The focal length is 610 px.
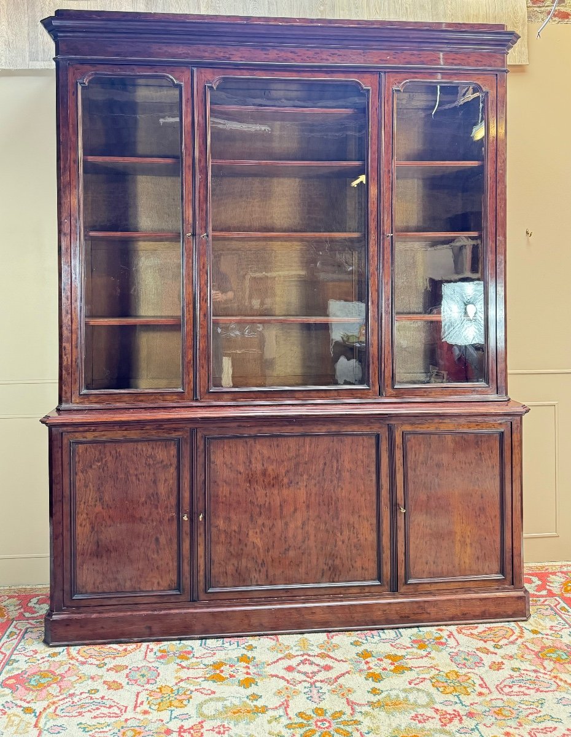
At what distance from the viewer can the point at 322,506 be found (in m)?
2.42

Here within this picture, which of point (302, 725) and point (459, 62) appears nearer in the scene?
point (302, 725)

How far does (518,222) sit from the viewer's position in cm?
299

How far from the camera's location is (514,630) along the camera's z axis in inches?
94.0

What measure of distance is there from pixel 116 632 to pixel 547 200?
275 centimetres

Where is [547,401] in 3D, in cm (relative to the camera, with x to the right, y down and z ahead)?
(131, 17, 303)

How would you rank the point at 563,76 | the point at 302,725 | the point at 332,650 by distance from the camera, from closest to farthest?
the point at 302,725
the point at 332,650
the point at 563,76

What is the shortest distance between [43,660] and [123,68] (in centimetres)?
221

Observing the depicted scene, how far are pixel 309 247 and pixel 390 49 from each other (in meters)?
0.82

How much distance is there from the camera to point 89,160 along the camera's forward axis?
2.33m

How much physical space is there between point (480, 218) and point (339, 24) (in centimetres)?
93

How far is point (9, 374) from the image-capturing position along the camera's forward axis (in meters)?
2.83

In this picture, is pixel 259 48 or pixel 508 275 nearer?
pixel 259 48

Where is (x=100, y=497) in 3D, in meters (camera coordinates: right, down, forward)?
(-0.71, 0.50, 2.33)

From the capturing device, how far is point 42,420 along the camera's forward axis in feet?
7.27

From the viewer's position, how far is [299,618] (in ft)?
7.84

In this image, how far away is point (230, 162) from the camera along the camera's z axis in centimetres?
241

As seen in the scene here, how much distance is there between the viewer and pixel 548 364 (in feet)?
9.94

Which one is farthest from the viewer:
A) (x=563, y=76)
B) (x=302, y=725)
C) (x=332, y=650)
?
(x=563, y=76)

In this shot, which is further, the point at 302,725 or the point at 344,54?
the point at 344,54

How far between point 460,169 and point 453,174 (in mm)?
32

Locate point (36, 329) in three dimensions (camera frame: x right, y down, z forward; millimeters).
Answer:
(-1160, -182, 2824)

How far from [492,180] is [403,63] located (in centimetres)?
58
